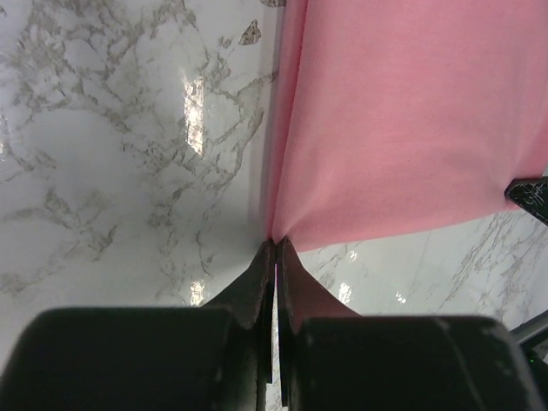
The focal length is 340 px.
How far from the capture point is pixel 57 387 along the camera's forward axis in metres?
0.03

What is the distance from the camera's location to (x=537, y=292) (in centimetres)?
38.1

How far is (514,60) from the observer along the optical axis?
17.1cm

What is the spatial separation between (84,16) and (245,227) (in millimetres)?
87

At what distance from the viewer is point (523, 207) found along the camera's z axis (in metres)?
0.22

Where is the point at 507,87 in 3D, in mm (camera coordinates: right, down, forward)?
(124, -63, 177)

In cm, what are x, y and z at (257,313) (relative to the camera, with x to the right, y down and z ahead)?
(-0.4, 2.4, 7.4)

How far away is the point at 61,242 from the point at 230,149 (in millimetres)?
63

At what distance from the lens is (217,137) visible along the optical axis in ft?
0.39

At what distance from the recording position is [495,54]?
0.533ft

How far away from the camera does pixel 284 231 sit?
0.14 meters

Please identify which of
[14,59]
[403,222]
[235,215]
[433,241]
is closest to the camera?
[14,59]

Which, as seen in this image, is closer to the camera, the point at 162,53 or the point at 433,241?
the point at 162,53

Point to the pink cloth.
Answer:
(405, 109)

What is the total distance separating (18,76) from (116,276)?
69 mm

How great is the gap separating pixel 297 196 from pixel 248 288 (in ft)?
0.19

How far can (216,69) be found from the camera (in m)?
0.11

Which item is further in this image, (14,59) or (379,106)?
(379,106)
